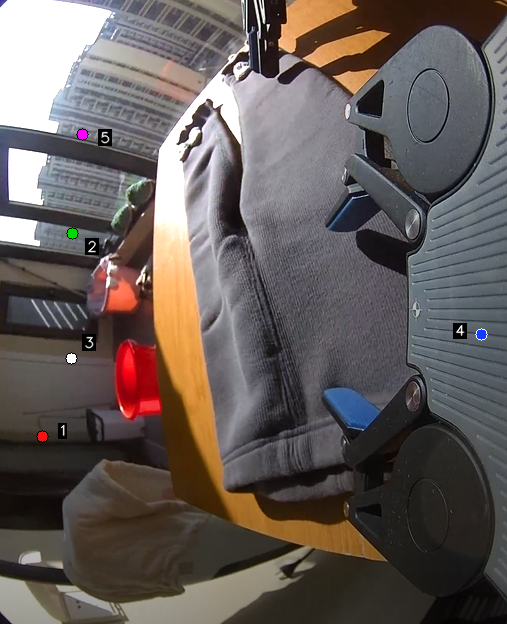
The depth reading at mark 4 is 0.04 meters.
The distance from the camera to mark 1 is 1.72 meters.
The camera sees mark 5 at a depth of 1.14 meters.
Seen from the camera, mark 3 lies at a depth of 2.20 meters.
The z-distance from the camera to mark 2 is 1.85 meters.
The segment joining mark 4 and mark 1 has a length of 2.64 meters.
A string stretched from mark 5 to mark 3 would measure 1.87 meters.
